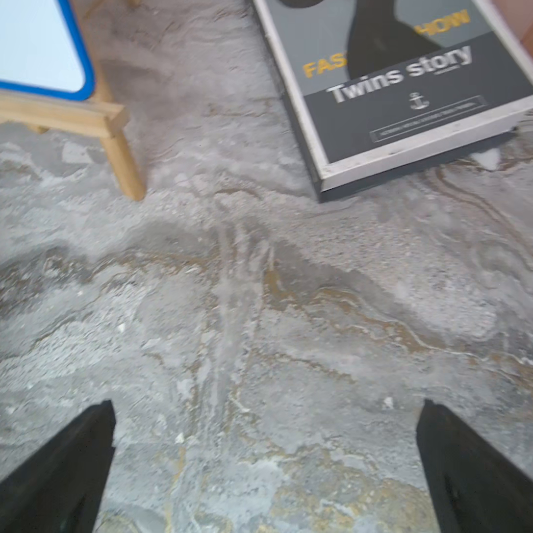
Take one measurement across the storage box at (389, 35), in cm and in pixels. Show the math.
True span ≈ 18.3 cm
Opposite edges: (274, 77), (489, 0)
Span in pixels = √((489 - 274)² + (77 - 0)²) = 228 px
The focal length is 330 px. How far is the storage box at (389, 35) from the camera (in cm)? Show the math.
Distance from the camera = focal length · true span / span in pixels = 330 · 18.3 / 228 = 26.5 cm
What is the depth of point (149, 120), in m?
0.32
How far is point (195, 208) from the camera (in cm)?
28.1
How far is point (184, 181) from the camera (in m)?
0.29
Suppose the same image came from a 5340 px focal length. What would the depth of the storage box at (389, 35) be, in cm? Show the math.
Distance from the camera = focal length · true span / span in pixels = 5340 · 18.3 / 228 = 428.6 cm
